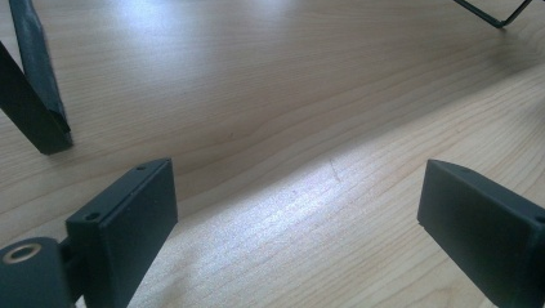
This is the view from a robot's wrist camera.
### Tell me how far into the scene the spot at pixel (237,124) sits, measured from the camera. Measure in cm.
about 16.7 cm

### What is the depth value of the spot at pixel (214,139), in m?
about 0.156 m

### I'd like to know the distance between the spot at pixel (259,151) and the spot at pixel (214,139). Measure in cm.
about 2.6 cm

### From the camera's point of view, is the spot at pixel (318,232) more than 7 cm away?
yes

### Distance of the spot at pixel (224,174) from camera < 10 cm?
no

